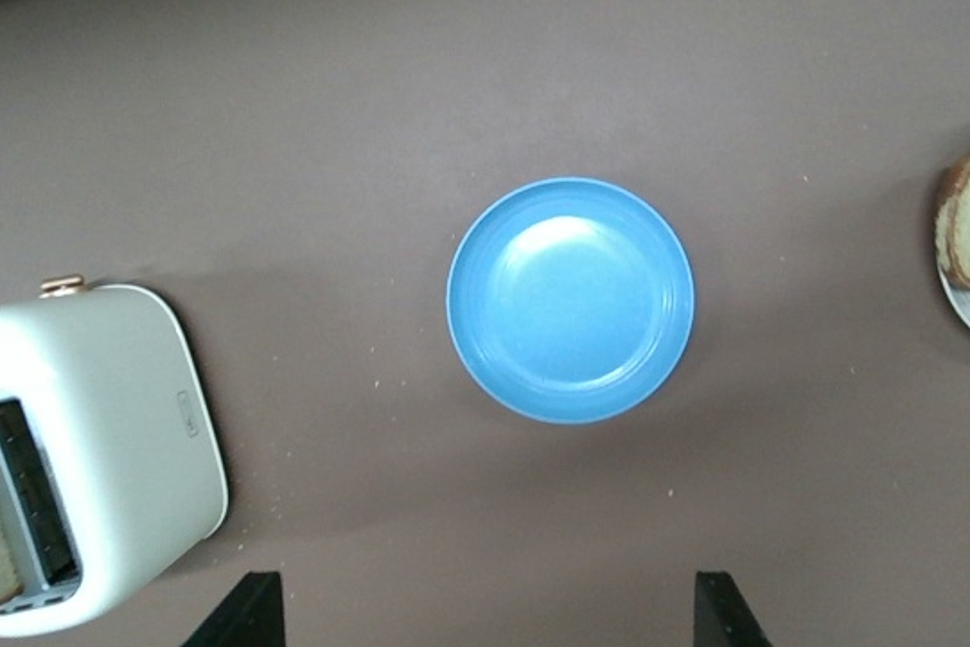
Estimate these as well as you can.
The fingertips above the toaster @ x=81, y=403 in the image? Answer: No.
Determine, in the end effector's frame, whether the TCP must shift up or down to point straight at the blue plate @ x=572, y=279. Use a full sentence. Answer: To aim directly at the blue plate @ x=572, y=279, the end effector must shift, in its own frame, up.
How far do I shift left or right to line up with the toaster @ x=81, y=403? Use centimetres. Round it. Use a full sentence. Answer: The arm's lateral step to align the jaws with the toaster @ x=81, y=403 is 29 cm left.
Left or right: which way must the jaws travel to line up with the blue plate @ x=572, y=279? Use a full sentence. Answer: To grasp the blue plate @ x=572, y=279, the jaws have to slide right.
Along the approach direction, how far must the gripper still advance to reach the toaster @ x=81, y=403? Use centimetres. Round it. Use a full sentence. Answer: Only counting the approach direction, the toaster @ x=81, y=403 is forward of the fingertip plane by 29 cm.
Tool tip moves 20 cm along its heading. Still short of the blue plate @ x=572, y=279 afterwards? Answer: Yes.
